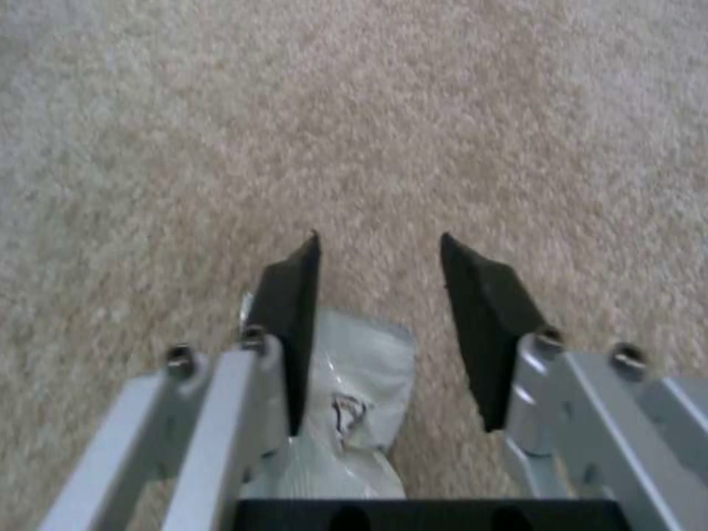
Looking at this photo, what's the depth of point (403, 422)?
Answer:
Roughly 13.0 centimetres.
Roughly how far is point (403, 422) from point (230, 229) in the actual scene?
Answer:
Roughly 9.4 centimetres.
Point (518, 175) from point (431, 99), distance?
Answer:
Roughly 5.8 centimetres.
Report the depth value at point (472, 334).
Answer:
Roughly 10.3 centimetres.
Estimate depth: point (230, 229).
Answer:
Roughly 15.8 centimetres.
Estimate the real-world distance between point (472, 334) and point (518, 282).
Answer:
Roughly 1.7 centimetres.
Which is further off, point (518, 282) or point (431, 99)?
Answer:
Point (431, 99).
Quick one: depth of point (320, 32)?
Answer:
Roughly 22.1 centimetres.
